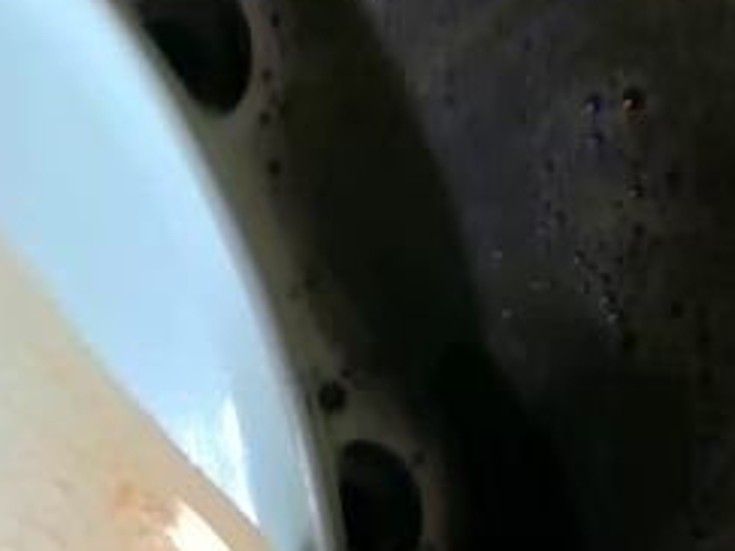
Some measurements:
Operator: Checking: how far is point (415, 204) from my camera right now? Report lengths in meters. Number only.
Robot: 0.092
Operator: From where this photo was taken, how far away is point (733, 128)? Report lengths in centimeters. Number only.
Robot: 8.2
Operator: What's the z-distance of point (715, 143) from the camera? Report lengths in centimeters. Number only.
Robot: 8.3
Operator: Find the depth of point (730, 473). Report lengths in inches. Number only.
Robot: 3.4
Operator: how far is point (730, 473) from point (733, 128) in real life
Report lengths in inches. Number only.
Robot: 1.2
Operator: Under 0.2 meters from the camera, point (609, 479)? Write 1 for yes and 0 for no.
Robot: 1
